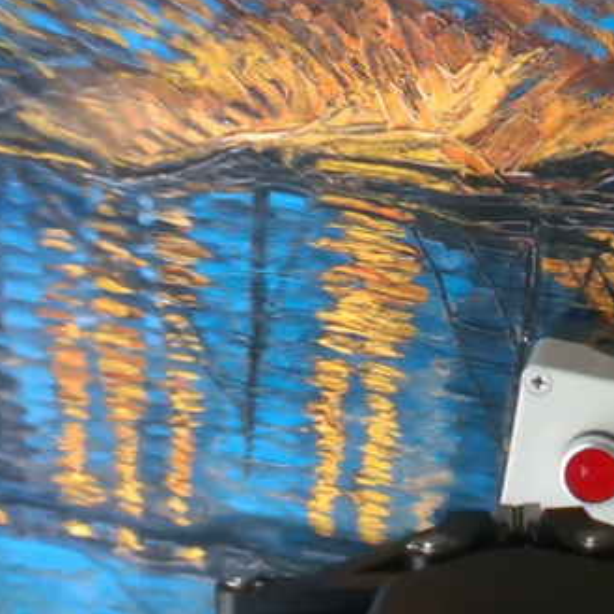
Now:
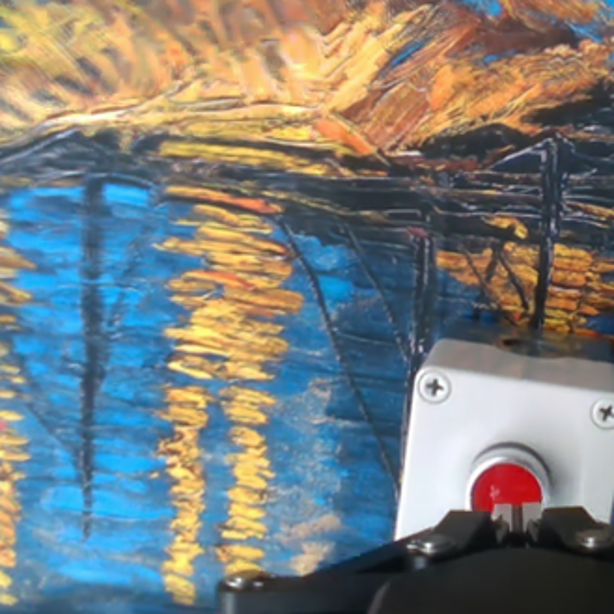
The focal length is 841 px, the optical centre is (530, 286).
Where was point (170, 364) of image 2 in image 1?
[320, 341]
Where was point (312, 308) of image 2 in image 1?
[436, 301]
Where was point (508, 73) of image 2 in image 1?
[610, 107]
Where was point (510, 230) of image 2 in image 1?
[606, 242]
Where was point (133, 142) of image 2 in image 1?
[294, 158]
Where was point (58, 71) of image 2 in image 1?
[234, 97]
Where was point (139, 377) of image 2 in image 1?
[295, 350]
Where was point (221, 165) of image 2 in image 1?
[365, 179]
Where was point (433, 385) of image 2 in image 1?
[537, 380]
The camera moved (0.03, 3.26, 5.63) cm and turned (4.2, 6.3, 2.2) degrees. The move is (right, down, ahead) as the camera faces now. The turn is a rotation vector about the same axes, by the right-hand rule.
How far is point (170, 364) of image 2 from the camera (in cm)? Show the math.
In image 1: (320, 341)
Lens distortion: small
Without the rotation = (320, 341) rotated by (-4.2, -6.3, -2.2) degrees = (220, 417)
Parallax in y = 417 - 364 = 53 px
Pixels from centre = 417 - 286 = 131 px
Depth = (focal length * move down - pixels from centre * move ahead) / parallax = (841 * 3.26 - 131 * 5.63) / 53 = (2741.66 - 737.53) / 53 = 2004.13 / 53 = 37.8 cm
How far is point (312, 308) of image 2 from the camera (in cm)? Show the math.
In image 1: (436, 301)
Lens distortion: small
Without the rotation = (436, 301) rotated by (-4.2, -6.3, -2.2) degrees = (342, 369)
Parallax in y = 369 - 308 = 61 px
Pixels from centre = 369 - 286 = 83 px
Depth = (focal length * move down - pixels from centre * move ahead) / parallax = (841 * 3.26 - 83 * 5.63) / 61 = (2741.66 - 467.29) / 61 = 2274.37 / 61 = 37.3 cm
